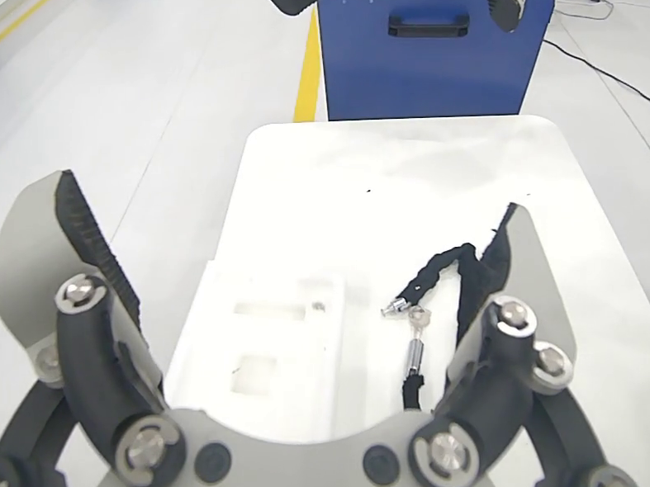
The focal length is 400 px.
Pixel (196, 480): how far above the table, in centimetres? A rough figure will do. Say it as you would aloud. forty-four centimetres
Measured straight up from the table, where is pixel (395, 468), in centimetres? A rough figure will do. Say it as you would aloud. forty-four centimetres
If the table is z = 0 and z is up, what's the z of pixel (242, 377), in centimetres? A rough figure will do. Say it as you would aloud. three centimetres
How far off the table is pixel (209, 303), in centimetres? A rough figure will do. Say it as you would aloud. three centimetres
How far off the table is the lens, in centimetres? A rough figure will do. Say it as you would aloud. fifty-one centimetres
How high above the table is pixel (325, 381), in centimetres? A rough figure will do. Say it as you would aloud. three centimetres
